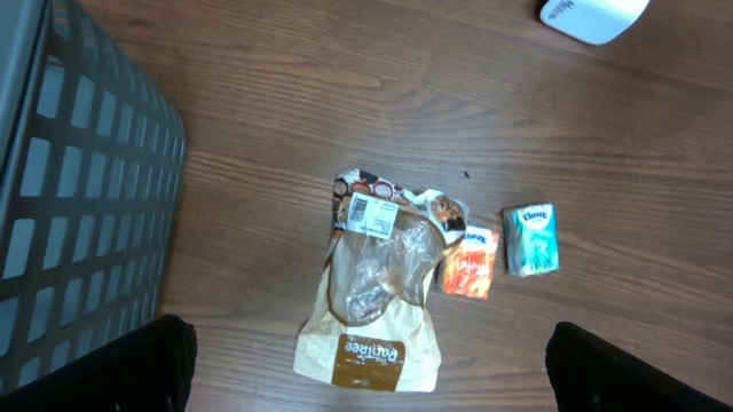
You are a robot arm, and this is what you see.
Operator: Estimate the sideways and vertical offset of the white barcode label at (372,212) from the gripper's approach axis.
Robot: 0.004 m right, 0.099 m down
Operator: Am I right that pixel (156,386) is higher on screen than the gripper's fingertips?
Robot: no
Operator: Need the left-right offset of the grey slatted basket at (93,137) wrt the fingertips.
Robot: 0.154 m left
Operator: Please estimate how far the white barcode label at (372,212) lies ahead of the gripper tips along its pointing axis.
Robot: approximately 0.267 m
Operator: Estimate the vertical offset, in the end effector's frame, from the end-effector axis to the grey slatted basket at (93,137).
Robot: 0.016 m up
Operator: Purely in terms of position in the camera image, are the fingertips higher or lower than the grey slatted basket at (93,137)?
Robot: lower
